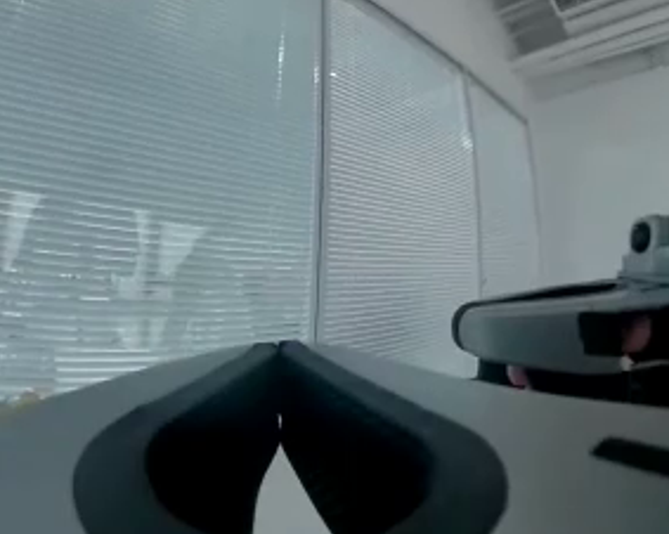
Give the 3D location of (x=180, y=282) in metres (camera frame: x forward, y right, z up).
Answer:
(0.836, -0.374, -0.048)

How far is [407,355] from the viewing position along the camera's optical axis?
1451mm

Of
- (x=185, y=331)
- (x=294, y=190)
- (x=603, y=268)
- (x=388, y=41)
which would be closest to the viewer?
(x=185, y=331)

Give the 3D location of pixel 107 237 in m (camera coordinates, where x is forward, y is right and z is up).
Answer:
(0.708, -0.508, 0.049)

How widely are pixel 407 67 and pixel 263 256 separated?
1.155 meters

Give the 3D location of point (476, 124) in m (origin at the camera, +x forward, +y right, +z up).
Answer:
(1.983, 0.874, 0.820)

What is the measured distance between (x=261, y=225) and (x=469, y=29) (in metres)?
2.135

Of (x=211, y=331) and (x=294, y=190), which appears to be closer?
(x=211, y=331)

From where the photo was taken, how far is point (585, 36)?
2.107 metres

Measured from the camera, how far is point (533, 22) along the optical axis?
2.589 metres

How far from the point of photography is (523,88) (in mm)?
2713

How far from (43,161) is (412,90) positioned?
4.853 ft

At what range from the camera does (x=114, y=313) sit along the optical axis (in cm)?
73.0

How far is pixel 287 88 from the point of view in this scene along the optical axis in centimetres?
102.9

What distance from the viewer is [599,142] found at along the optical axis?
8.374ft

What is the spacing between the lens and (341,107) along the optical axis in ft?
3.881

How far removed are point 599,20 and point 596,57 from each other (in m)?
0.371

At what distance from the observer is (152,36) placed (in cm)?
72.4

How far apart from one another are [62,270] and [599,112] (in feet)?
11.887

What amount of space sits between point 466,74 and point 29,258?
231.6 cm

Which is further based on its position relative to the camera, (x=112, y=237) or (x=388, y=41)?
(x=388, y=41)

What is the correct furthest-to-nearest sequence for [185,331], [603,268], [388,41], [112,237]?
1. [603,268]
2. [388,41]
3. [185,331]
4. [112,237]

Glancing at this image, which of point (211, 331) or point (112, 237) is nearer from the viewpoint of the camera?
point (112, 237)
